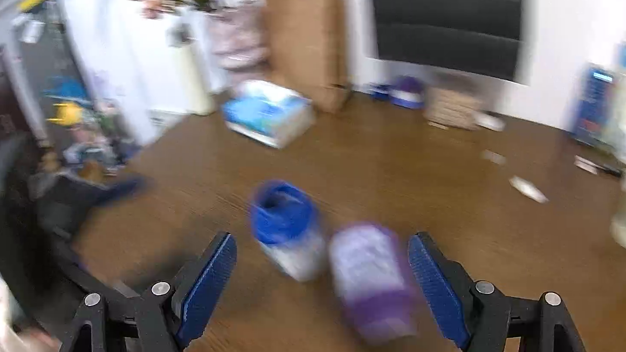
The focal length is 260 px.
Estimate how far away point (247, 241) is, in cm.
30.8
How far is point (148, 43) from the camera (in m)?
0.846
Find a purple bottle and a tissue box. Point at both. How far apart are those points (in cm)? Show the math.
Purple bottle: pixel (373, 284), depth ≈ 18.7 cm
Tissue box: pixel (270, 113), depth ≈ 43.9 cm
Difference across the image ≈ 21.9 cm
Depth difference = 43.9 − 18.7 = 25.2 cm
Distance = √(difference across the image² + depth difference²) = √(21.9² + 25.2²) = 33.4 cm
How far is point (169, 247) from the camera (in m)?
0.308
